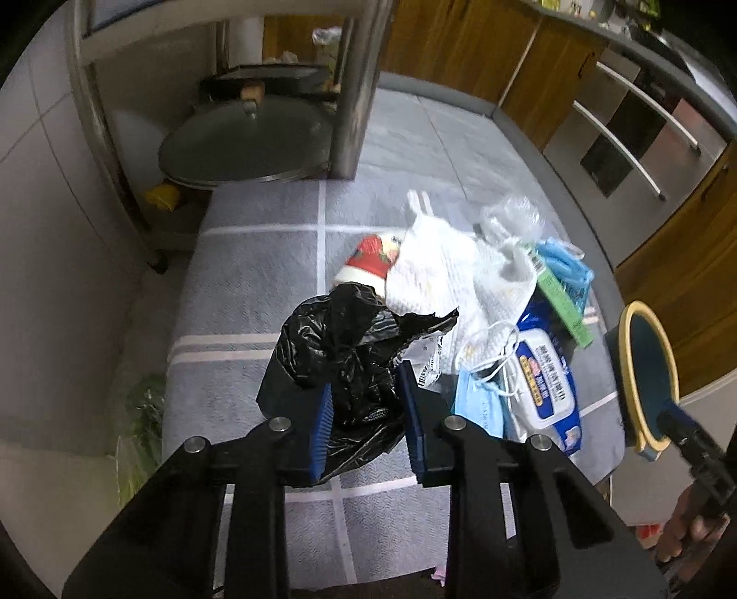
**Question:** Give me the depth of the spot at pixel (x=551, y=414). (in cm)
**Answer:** Approx. 20.2 cm

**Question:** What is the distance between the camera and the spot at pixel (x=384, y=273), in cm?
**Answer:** Approx. 23.5 cm

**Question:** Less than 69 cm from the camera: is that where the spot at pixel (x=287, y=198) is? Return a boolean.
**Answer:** True

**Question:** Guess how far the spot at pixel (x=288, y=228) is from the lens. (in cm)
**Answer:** Approx. 27.5 cm

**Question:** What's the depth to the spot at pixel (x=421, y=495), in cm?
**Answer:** Approx. 18.0 cm

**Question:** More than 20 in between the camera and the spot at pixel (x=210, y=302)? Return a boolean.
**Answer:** False

